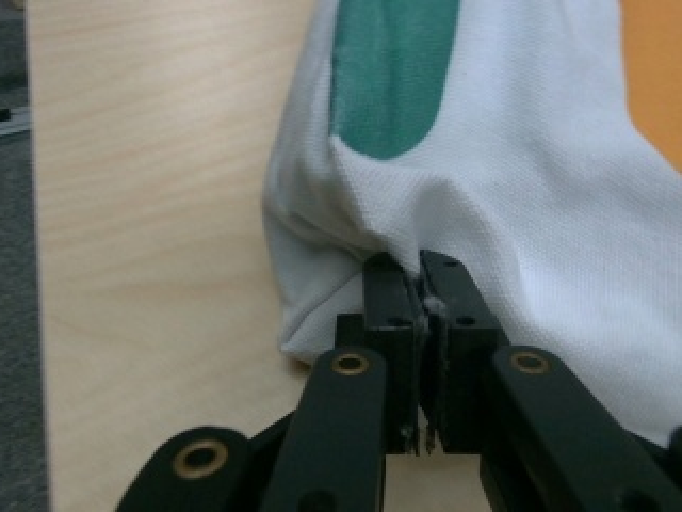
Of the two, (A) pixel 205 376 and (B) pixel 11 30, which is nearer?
(A) pixel 205 376

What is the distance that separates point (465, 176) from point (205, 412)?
0.10m

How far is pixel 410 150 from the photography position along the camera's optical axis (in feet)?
0.41

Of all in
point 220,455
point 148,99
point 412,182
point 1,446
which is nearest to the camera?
point 220,455

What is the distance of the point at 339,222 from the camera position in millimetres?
112

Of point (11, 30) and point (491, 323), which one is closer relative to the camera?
point (491, 323)

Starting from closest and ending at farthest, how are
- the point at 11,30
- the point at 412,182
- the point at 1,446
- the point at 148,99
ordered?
the point at 412,182 < the point at 148,99 < the point at 1,446 < the point at 11,30

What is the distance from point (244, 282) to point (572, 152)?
4.48 inches

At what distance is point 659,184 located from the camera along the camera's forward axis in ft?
0.48

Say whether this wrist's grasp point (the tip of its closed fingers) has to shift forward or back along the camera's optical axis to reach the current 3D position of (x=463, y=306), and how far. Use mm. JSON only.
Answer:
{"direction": "back", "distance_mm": 30}

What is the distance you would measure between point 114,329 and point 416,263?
0.309 ft

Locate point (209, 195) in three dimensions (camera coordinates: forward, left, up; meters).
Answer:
(0.165, 0.045, 0.021)

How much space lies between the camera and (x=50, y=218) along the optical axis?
0.16 metres

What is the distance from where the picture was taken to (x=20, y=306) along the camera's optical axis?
3.179 feet

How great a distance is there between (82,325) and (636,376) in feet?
0.50

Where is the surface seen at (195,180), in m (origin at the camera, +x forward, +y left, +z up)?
(0.168, 0.051, 0.027)

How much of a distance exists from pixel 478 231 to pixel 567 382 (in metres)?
0.05

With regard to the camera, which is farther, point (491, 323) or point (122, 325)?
point (122, 325)

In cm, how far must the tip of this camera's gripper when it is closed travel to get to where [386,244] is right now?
1.9

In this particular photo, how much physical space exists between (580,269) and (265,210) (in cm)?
9.6

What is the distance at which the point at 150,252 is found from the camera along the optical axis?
15.3cm

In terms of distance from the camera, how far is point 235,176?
0.554 ft

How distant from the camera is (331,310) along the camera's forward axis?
117 millimetres

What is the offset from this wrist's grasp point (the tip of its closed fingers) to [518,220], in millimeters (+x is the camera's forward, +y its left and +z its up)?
(16, -33, 18)

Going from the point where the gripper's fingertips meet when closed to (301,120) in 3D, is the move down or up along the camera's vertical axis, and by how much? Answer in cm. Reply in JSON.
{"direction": "up", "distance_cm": 4.1}

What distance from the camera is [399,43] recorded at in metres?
0.14

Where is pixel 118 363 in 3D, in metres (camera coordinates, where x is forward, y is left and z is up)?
(0.135, 0.063, -0.031)
